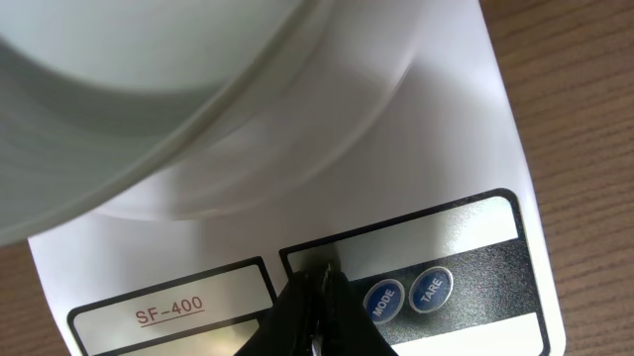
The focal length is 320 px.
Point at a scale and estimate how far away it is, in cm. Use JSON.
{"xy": [417, 211], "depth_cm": 9.0}
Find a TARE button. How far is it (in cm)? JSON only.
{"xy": [432, 286], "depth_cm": 9.3}
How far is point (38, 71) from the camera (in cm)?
7.9
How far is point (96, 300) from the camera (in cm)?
10.0
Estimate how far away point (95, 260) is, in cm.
9.8
